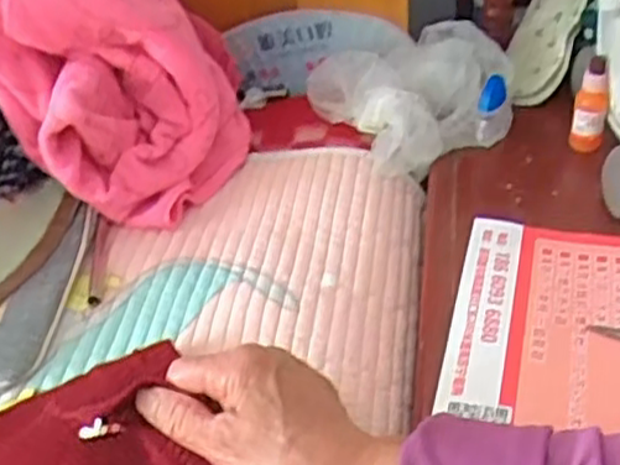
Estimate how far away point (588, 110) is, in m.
0.617
